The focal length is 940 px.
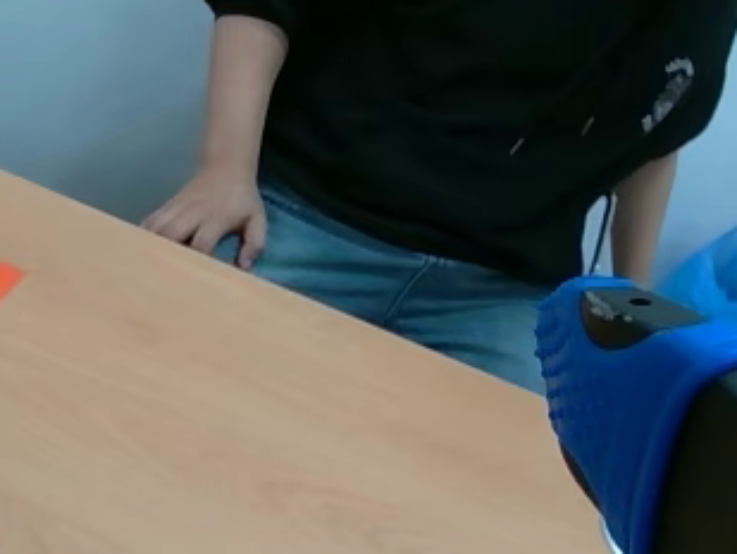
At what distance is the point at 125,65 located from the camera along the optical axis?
3.709ft

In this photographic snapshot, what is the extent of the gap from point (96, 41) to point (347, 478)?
731 millimetres

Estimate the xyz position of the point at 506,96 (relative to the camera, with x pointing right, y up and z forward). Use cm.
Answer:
(13.4, 17.6, 91.7)

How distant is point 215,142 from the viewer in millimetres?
878

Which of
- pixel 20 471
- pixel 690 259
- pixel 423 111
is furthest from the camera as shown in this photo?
pixel 690 259

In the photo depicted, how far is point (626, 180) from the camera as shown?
42.36 inches

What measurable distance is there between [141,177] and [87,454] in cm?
76.6

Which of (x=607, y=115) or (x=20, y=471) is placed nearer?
(x=20, y=471)

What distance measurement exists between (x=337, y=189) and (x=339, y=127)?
64 millimetres

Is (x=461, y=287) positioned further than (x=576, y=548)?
Yes

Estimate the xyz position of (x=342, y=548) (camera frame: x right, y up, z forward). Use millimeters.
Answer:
(-15, -155, 534)

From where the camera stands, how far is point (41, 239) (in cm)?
65.1

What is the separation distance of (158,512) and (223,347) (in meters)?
0.14

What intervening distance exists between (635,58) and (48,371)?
2.089 ft

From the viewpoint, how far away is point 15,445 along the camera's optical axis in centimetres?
51.4

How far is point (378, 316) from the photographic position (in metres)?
0.99

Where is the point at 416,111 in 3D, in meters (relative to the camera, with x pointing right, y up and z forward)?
(0.046, 0.162, 0.919)

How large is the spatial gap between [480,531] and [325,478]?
102mm

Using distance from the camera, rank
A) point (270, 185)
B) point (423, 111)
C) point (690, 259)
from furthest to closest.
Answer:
point (690, 259) → point (270, 185) → point (423, 111)

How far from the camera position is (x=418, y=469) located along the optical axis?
601mm

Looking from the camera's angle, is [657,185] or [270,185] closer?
[270,185]

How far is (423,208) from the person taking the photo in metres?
0.95

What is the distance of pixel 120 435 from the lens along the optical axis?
544 millimetres
